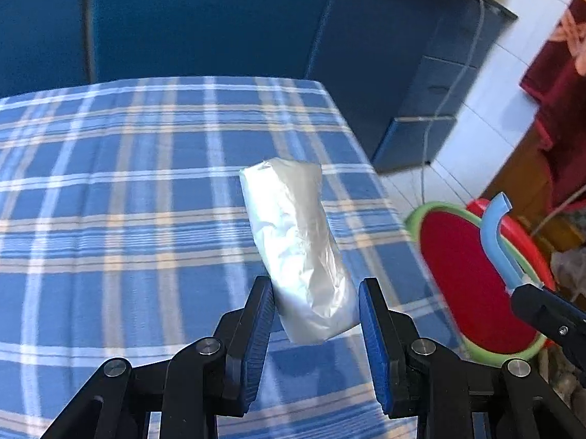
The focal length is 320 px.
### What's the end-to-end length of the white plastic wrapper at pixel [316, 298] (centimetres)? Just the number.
7.1

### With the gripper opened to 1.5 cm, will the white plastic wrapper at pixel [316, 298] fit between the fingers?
no

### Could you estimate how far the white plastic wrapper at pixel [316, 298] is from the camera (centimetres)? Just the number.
11.2

